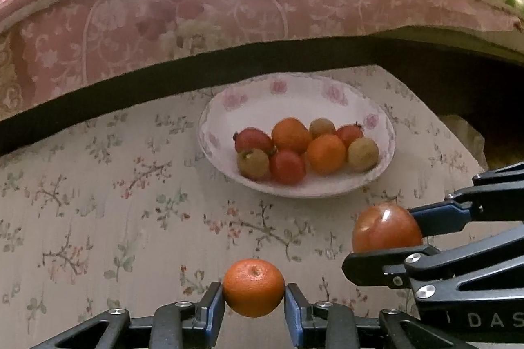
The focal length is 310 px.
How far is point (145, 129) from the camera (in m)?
0.322
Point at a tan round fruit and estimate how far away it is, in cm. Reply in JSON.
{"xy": [362, 151], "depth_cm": 24.1}
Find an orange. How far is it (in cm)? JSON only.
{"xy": [253, 284], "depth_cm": 14.3}
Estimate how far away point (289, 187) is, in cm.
25.3
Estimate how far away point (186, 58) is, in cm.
32.1
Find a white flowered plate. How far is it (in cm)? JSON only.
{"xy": [260, 101], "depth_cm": 32.0}
